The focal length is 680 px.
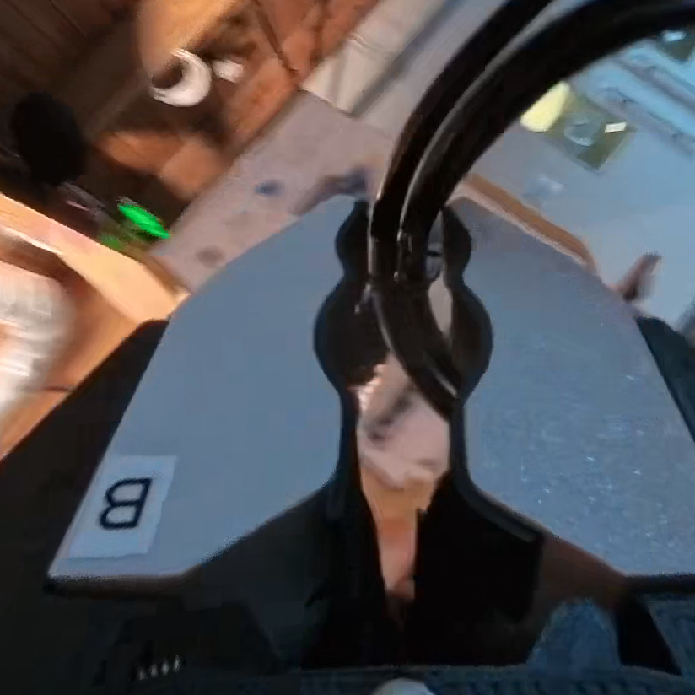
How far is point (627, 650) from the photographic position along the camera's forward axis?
65 millimetres

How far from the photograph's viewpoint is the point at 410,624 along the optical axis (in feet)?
1.50

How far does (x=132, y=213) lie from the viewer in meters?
3.88

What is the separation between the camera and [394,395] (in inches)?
26.69

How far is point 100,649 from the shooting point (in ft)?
0.21

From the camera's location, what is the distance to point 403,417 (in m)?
0.67
